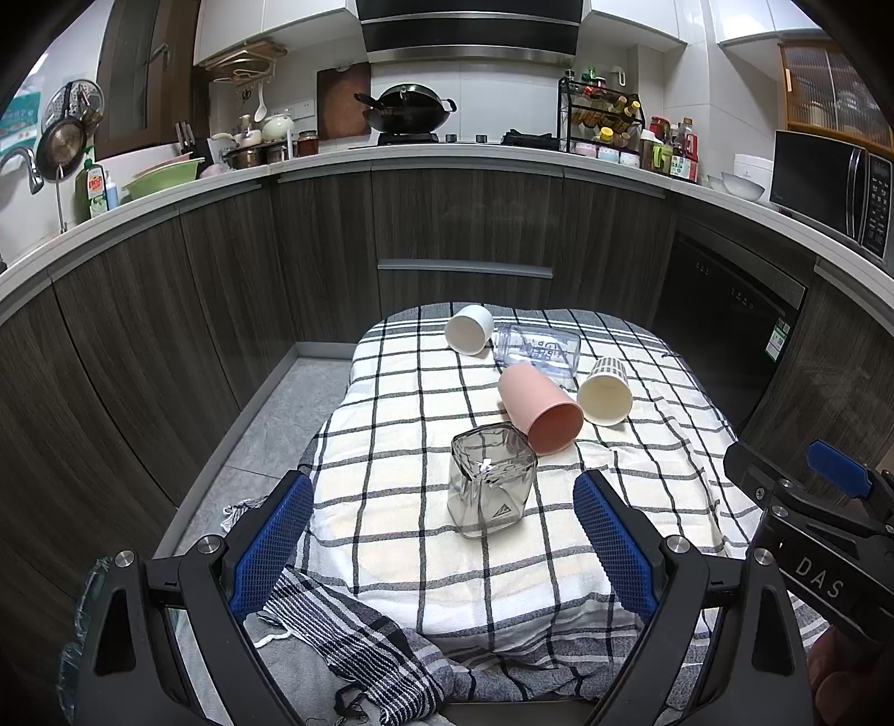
### open gripper how much for the white cup at column 470, row 330, in meters? Just the number.
0.083

### which is nearer, the checked cloth or the pink cup at column 538, row 409
checked cloth

